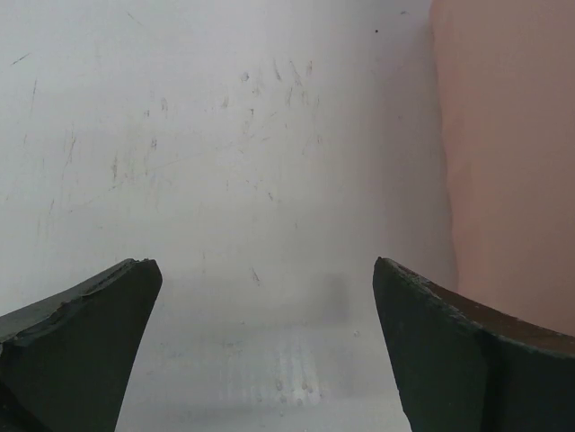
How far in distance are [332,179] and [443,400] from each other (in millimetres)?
138

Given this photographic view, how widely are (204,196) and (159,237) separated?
0.105 feet

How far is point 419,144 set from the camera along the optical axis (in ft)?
0.740

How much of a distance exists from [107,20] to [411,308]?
25.3 centimetres

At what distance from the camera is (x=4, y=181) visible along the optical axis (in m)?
0.208

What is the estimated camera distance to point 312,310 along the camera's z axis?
19.5cm

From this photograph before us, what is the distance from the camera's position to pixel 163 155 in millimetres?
217

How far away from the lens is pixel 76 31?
0.794 ft

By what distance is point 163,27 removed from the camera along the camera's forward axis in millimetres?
245

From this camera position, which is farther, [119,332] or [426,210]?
[426,210]

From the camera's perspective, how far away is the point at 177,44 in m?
0.241

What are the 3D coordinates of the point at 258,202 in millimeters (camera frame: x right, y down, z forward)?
(-16, -7, 210)

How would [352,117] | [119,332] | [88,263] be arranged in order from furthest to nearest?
[352,117], [88,263], [119,332]

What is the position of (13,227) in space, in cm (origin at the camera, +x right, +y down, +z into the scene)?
(-14.7, 0.6, 20.0)

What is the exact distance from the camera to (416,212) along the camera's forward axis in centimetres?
21.3

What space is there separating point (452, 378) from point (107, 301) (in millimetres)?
91

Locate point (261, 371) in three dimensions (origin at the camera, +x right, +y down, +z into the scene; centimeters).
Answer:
(-1.2, 7.4, 18.5)

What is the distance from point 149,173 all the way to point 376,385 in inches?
6.31

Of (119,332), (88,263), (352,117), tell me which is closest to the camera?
(119,332)

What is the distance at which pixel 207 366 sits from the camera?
0.184m

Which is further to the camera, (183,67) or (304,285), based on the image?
(183,67)

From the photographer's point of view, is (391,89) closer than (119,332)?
No

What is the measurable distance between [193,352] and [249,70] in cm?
16.4
